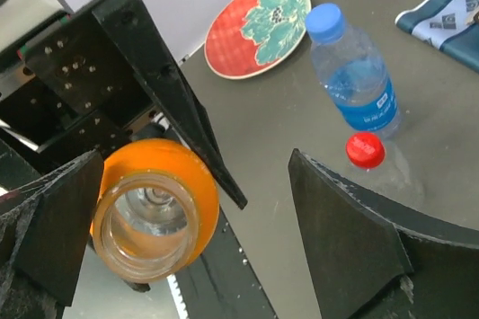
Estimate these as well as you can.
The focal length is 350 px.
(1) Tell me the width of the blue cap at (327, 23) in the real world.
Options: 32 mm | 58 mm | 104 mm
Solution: 32 mm
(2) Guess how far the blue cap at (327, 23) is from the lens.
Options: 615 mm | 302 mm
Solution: 302 mm
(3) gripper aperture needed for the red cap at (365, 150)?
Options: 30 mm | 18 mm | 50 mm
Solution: 30 mm
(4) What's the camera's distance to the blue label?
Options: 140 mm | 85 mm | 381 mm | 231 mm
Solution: 381 mm
